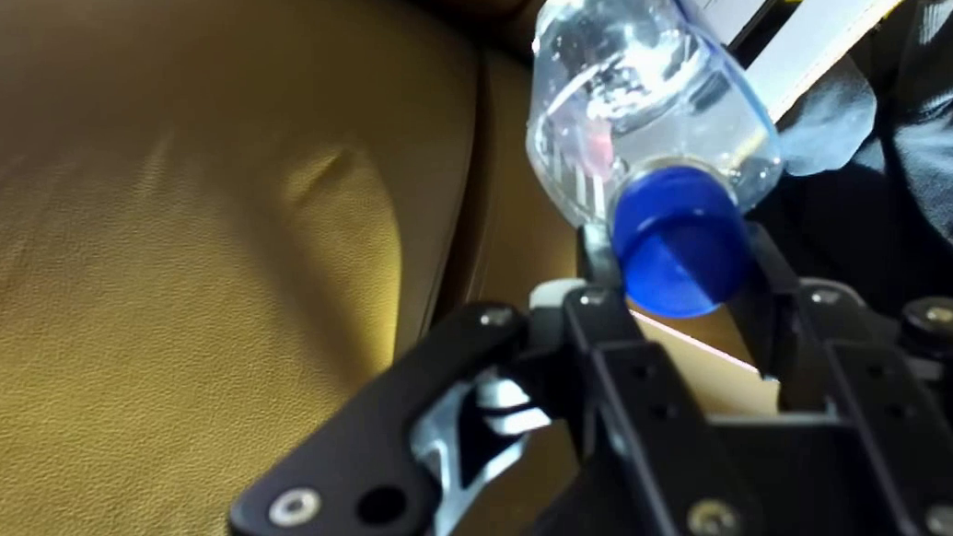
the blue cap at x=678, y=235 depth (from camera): 14.7 cm
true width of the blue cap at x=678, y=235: 2.9 cm
